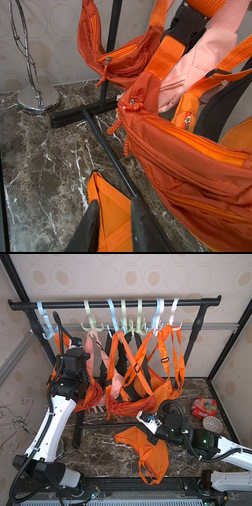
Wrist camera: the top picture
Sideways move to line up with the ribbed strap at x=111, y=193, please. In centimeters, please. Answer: 1.1 cm left
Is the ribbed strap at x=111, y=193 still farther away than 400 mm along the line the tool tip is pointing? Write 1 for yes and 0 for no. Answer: 0
